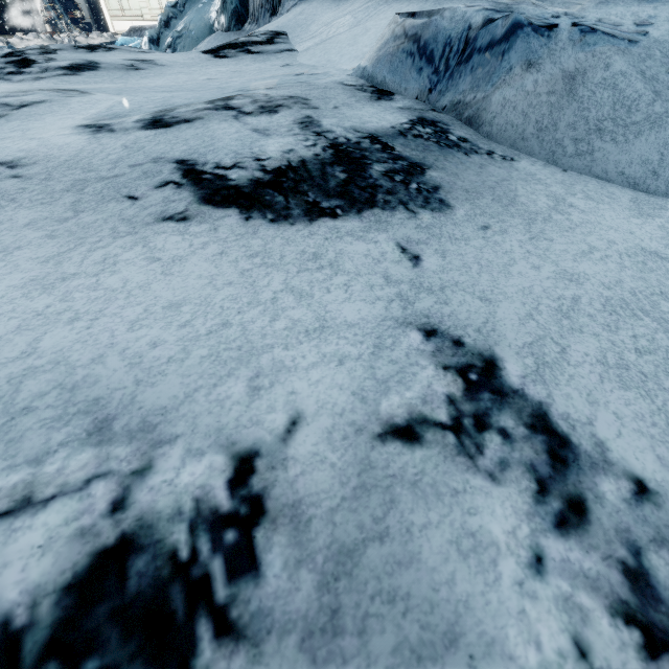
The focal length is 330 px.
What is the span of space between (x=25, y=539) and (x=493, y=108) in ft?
10.4

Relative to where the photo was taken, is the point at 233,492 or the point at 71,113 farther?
the point at 71,113

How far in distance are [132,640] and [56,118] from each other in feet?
11.0

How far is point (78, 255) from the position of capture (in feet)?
3.58

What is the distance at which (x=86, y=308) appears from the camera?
0.91 m

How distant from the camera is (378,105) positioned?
261cm

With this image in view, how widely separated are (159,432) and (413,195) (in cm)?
140

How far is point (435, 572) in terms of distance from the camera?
1.74 feet

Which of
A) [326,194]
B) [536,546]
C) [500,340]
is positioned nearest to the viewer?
[536,546]

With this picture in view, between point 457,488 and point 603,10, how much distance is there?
3762 mm

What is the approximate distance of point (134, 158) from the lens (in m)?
1.67

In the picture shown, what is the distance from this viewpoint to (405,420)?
0.71 m

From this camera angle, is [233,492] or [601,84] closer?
[233,492]

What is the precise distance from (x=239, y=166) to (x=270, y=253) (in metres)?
0.64

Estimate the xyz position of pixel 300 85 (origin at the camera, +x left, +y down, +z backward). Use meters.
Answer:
(0.30, -2.19, -2.93)

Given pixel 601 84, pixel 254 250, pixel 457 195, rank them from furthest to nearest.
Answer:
1. pixel 601 84
2. pixel 457 195
3. pixel 254 250

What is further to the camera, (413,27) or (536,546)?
(413,27)

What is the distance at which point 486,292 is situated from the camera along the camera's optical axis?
3.59 ft

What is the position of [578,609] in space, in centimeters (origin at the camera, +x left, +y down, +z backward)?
(-38, 43, -52)

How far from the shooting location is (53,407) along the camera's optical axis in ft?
2.25

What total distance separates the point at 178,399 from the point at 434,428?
1.79 feet

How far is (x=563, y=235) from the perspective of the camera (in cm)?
147

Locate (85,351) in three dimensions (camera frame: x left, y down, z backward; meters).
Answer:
(0.60, 0.04, -0.80)
